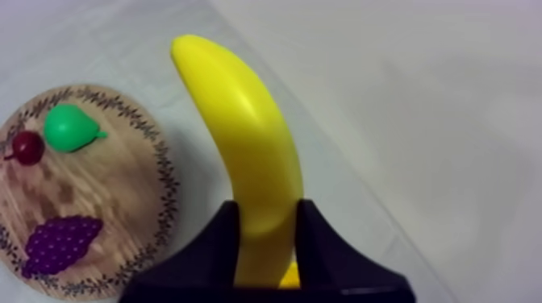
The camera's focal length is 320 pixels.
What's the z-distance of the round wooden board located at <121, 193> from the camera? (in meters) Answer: The round wooden board located at <121, 193> sits about 0.384 m away.
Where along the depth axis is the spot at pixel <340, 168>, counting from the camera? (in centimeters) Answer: Maybe 54.6 cm.
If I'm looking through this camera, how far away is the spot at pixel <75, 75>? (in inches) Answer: I'd estimate 15.4 in.
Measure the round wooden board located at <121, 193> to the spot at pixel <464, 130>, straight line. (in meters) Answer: I get 0.495 m.
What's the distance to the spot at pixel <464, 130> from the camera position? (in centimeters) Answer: I'd estimate 40.4 cm.
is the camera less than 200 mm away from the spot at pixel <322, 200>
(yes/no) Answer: no
